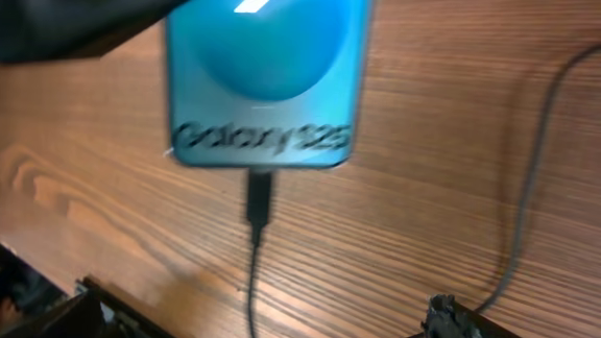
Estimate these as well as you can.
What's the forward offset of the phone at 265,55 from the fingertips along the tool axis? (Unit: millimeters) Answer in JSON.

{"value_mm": 51}

